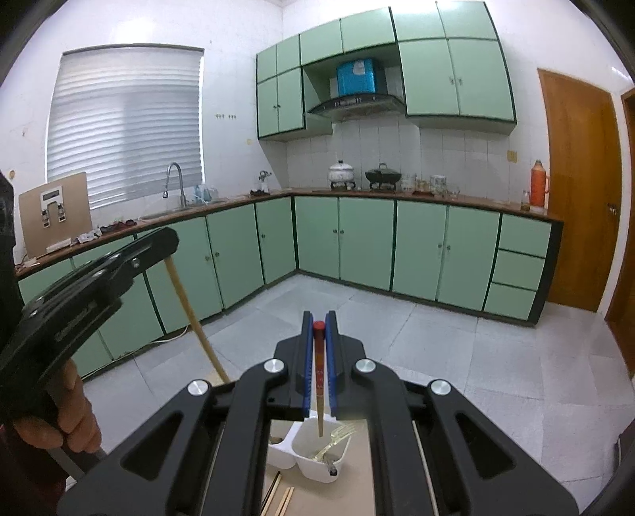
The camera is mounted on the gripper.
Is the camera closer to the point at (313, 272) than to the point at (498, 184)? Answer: No
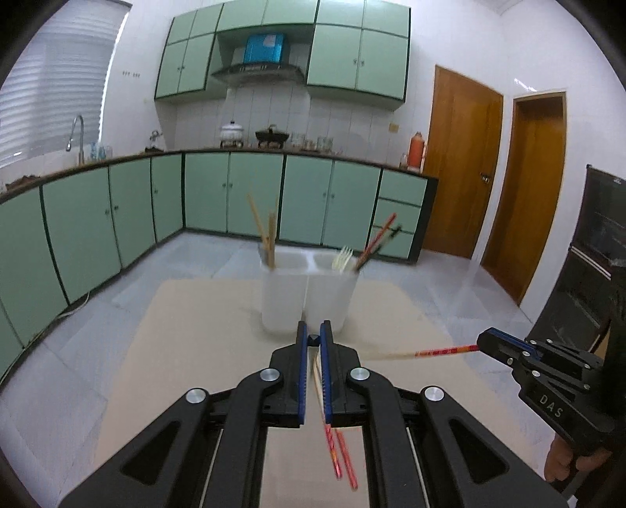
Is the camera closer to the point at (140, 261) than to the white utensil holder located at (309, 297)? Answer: No
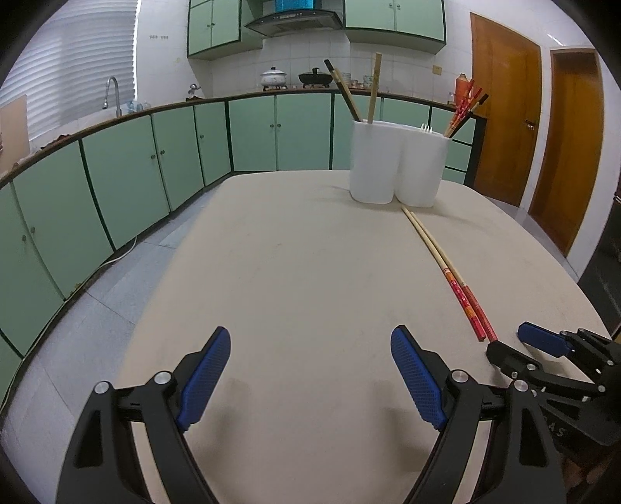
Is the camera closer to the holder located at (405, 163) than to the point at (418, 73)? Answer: Yes
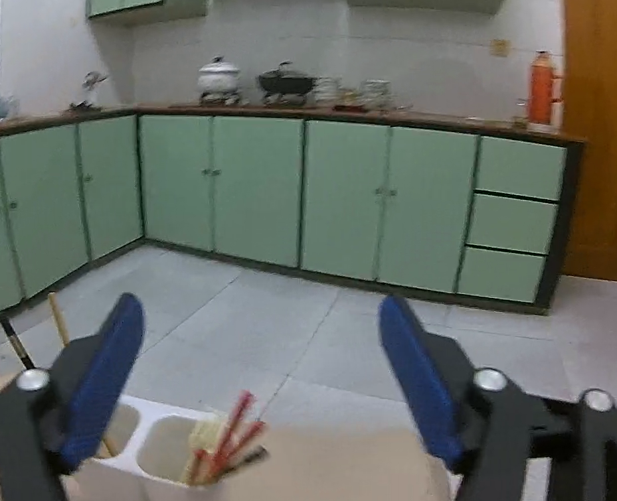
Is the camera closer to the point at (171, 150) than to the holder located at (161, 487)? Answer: No
